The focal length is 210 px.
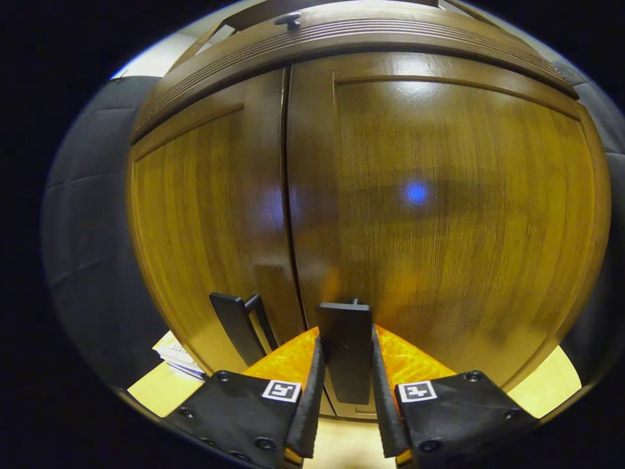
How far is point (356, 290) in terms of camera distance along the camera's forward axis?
0.13m

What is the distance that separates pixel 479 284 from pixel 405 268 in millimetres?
54

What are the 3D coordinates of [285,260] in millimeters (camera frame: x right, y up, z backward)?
(-19, -20, -142)

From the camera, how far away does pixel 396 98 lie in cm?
9.0

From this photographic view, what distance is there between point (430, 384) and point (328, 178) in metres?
0.12

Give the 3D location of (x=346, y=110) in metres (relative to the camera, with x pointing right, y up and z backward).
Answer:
(0.016, 0.083, -0.102)

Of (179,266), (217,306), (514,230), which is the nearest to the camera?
(514,230)

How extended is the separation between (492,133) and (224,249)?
0.688ft

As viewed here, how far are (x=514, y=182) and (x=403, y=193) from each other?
0.241ft

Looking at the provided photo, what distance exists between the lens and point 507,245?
86 millimetres

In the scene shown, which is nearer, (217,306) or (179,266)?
(217,306)

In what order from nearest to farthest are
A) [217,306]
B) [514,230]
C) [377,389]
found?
[377,389] < [514,230] < [217,306]

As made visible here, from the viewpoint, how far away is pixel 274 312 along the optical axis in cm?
16.1

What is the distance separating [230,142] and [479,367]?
12.27 inches

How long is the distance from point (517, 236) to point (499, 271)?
0.097ft

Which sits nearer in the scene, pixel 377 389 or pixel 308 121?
pixel 377 389

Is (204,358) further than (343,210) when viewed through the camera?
Yes

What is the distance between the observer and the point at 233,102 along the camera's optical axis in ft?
0.41

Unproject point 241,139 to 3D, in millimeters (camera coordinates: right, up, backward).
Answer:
(-55, 77, -131)

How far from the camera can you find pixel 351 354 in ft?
0.36

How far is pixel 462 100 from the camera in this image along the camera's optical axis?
0.07m

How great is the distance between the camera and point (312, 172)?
0.390 feet

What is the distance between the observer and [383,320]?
5.06 inches
